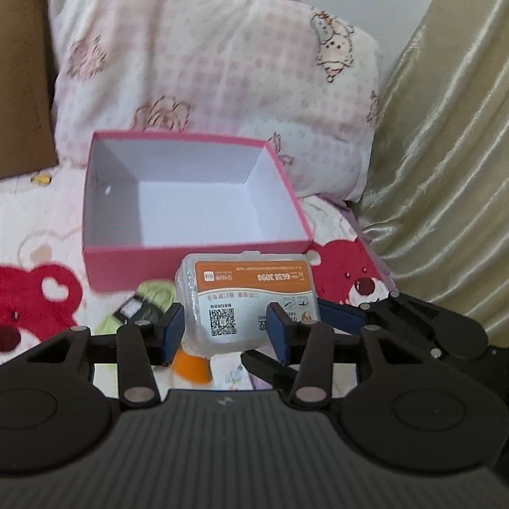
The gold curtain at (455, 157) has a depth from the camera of 58.2 cm.
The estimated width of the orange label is 1.4 cm.
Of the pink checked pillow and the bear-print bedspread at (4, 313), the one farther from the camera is the pink checked pillow.
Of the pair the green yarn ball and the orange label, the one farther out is the green yarn ball.
